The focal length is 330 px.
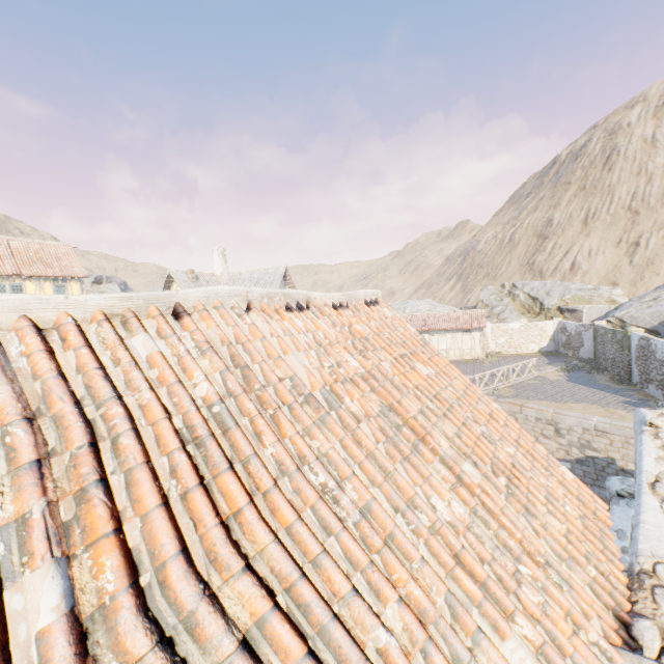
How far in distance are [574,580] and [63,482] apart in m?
3.76

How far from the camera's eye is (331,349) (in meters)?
3.45

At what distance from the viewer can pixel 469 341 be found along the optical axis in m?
31.2

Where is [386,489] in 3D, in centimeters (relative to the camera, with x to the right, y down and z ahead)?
(39, 113, 238)

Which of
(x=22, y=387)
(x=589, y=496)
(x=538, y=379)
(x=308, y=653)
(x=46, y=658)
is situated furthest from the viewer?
(x=538, y=379)

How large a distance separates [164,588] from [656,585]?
428 cm

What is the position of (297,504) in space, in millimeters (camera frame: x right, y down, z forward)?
(-204, 1014, 1948)

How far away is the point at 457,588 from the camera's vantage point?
212 centimetres

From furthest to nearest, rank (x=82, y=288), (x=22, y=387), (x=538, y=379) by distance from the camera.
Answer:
1. (x=82, y=288)
2. (x=538, y=379)
3. (x=22, y=387)

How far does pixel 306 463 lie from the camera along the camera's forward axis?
7.24 feet

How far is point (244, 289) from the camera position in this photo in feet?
10.6

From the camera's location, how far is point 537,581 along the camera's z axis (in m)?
2.56

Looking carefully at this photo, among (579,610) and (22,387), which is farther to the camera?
(579,610)

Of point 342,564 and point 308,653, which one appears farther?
point 342,564

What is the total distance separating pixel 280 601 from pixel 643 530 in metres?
4.61

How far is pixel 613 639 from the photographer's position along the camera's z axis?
249 centimetres

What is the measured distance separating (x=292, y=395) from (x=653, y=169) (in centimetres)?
7990

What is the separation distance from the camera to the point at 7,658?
3.32 feet

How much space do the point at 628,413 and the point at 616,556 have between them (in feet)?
51.1

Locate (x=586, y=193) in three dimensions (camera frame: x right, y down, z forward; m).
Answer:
(47.57, -25.87, 62.00)

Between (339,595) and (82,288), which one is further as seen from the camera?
(82,288)

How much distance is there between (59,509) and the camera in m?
1.34

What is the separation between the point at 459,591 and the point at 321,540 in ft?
3.35
